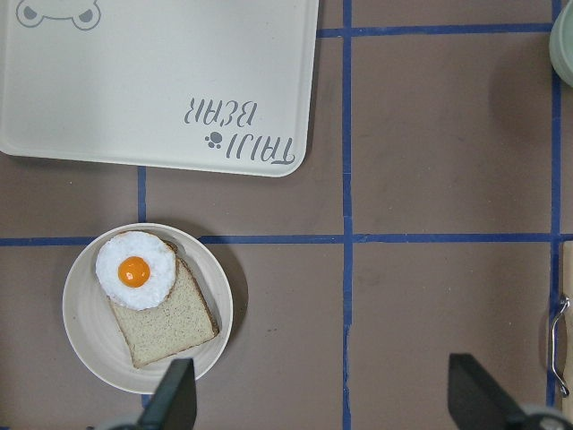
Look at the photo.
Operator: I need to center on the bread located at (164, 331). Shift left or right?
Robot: left
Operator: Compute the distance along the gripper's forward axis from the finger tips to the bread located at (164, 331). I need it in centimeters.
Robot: 31.1 centimeters
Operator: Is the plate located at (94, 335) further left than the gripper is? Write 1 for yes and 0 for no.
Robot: 1
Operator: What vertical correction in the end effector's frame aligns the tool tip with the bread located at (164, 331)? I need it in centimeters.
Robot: down by 11.2 centimeters
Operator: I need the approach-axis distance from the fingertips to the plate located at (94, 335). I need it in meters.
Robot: 0.322 meters
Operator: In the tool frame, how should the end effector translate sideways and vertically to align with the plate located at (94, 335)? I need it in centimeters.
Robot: left by 24.3 centimeters / down by 12.2 centimeters
